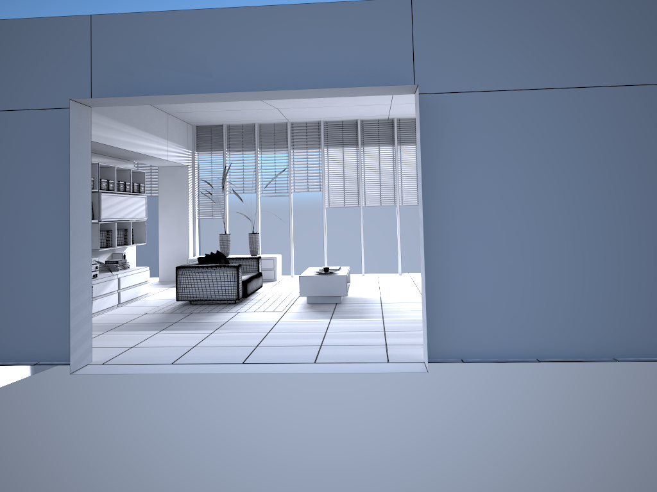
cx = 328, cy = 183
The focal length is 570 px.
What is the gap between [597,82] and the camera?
468cm

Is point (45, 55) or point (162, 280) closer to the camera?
point (45, 55)

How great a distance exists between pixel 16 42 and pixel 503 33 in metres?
4.29

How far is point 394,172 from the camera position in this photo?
11.1 meters

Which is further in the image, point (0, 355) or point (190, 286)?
point (190, 286)

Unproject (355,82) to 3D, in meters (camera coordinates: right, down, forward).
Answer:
(0.23, -0.86, 4.83)

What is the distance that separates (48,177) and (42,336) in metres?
1.39

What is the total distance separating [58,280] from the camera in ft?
16.2

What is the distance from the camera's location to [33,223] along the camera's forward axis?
4983mm

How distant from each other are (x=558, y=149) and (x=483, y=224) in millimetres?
876

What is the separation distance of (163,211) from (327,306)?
4852 millimetres

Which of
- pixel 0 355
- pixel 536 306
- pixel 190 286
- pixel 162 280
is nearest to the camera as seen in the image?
pixel 536 306

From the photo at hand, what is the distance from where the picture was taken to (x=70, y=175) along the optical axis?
4.61m

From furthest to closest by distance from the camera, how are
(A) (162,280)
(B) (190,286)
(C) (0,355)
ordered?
(A) (162,280) > (B) (190,286) > (C) (0,355)

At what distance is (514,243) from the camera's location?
4.67 m

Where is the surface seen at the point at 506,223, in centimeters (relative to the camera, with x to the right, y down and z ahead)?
(147, 34, 468)

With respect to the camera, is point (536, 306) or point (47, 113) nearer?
point (536, 306)

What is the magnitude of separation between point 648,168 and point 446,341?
2176 mm

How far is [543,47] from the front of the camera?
473cm

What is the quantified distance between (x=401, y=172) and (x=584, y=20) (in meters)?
6.46

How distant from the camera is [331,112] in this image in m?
10.3

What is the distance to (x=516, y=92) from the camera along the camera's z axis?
15.5 ft

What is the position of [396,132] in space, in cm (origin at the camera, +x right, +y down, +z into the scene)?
(133, -98, 1097)
